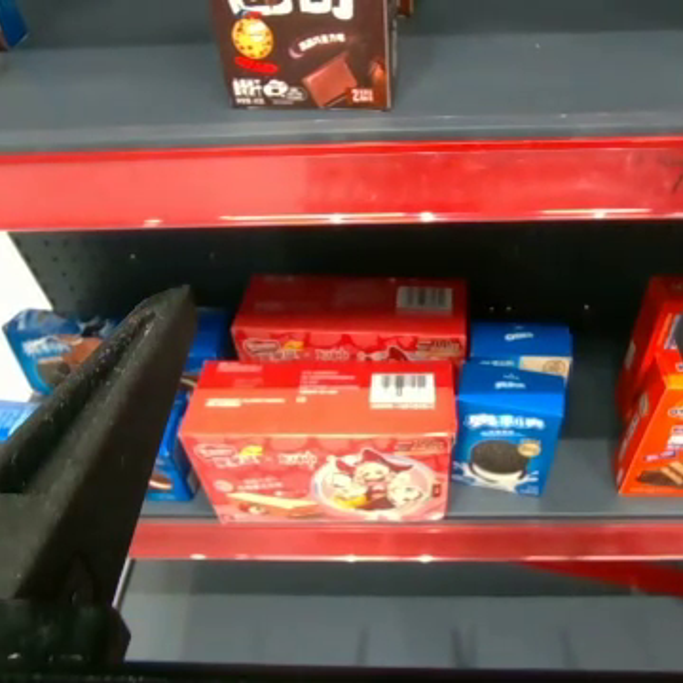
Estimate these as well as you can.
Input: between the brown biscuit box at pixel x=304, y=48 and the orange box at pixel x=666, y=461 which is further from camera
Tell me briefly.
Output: The orange box, I'd say.
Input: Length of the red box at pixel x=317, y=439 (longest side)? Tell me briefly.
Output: It comes to about 236 millimetres.
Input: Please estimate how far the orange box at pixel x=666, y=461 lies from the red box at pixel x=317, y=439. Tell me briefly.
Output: Best guess: 340 millimetres.
